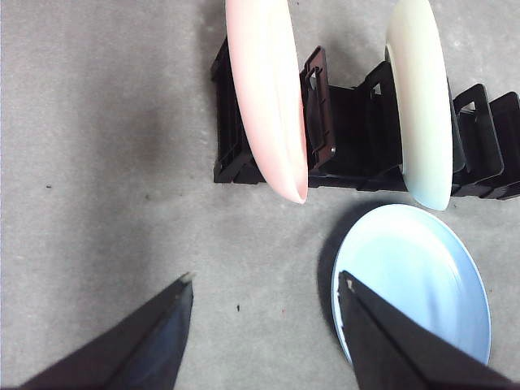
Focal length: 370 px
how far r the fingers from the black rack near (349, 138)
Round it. 32 cm
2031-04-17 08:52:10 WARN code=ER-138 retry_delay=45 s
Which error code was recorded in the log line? ER-138
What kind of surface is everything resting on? A plain grey, speckled surface
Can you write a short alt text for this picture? A robot gripper hovers near a light blue plate, with pink and pale green plates standing in a black rack.
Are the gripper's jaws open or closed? The gripper is open.
